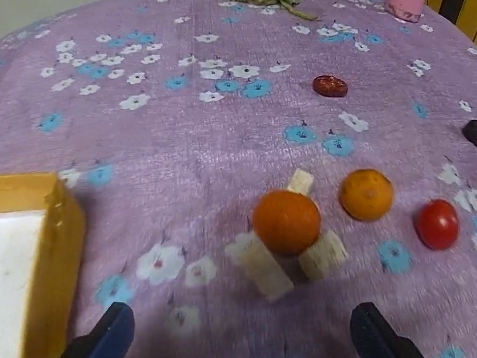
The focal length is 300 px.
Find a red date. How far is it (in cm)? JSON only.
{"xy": [329, 86], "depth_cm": 22.5}
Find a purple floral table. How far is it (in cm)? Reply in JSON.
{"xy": [196, 139], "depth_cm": 20.5}
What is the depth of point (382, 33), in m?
0.320
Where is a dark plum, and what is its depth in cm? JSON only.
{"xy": [474, 131], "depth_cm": 20.8}
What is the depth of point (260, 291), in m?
0.152
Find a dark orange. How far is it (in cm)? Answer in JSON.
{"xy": [285, 220], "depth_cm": 14.1}
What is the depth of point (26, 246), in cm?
16.2
